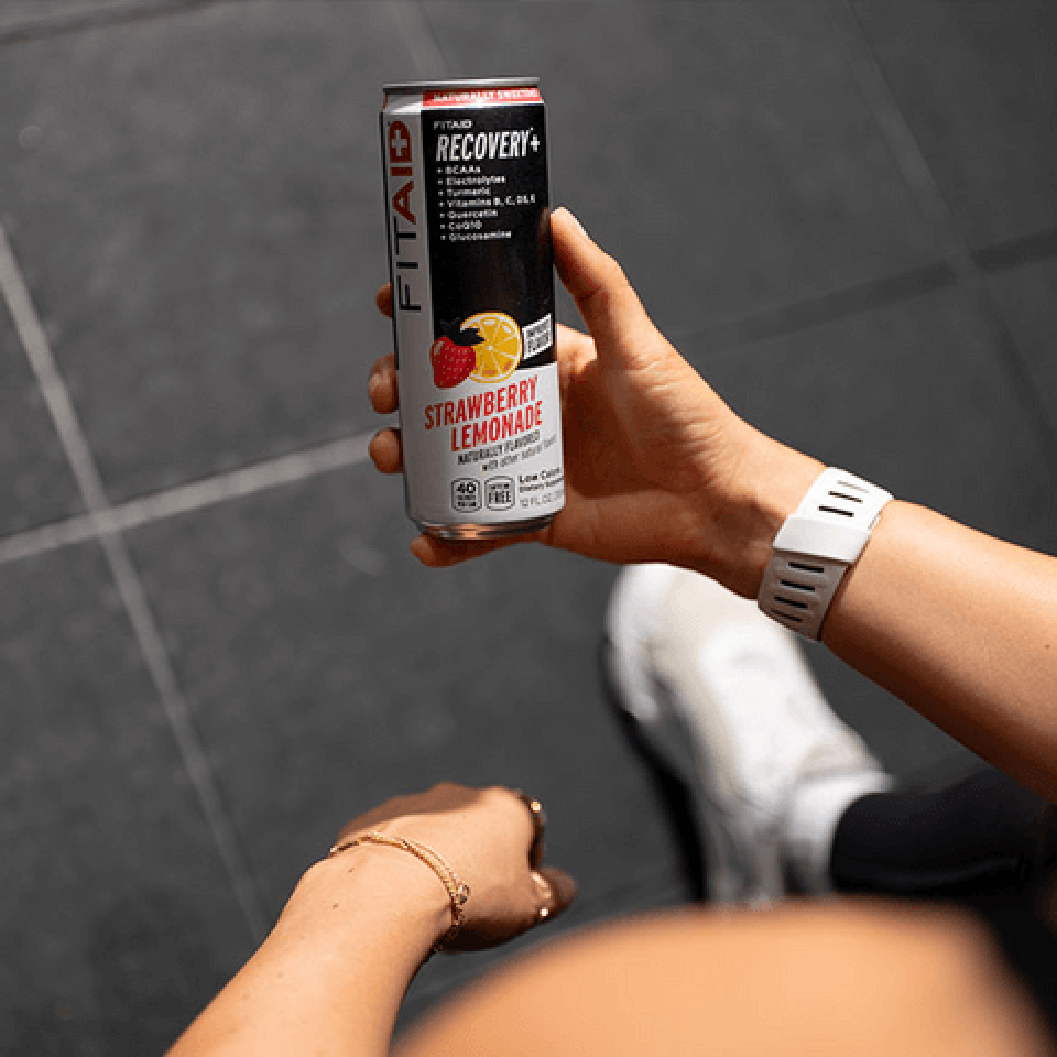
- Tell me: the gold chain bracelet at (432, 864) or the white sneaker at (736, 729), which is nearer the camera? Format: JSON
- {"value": "gold chain bracelet"}
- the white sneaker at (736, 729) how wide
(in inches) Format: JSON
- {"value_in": 3.8}
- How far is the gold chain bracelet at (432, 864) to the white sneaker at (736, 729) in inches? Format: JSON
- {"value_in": 14.7}
